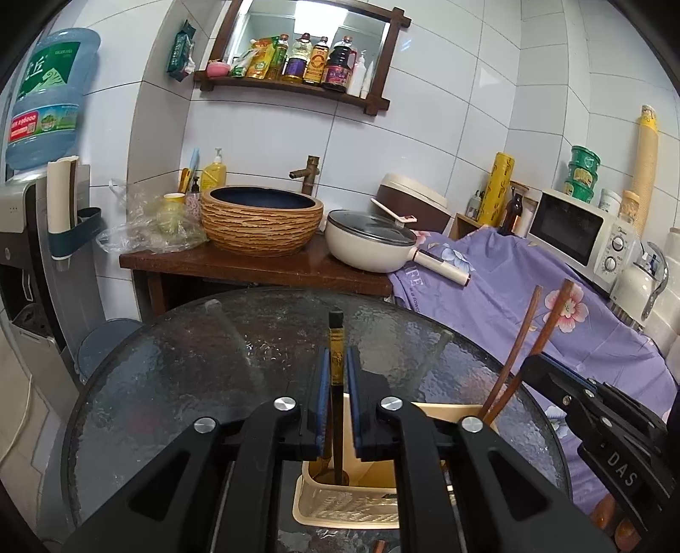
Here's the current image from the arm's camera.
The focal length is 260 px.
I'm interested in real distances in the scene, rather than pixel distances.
Please estimate how far the point at x=313, y=138 lies from the point at x=360, y=220. 42.8 cm
Depth to the point at x=144, y=376, please. 27.9 cm
Give me the range from the camera to the point at x=360, y=220. 78.4 cm
Please report the distance between the lens and the point at x=170, y=466. 4.7 cm
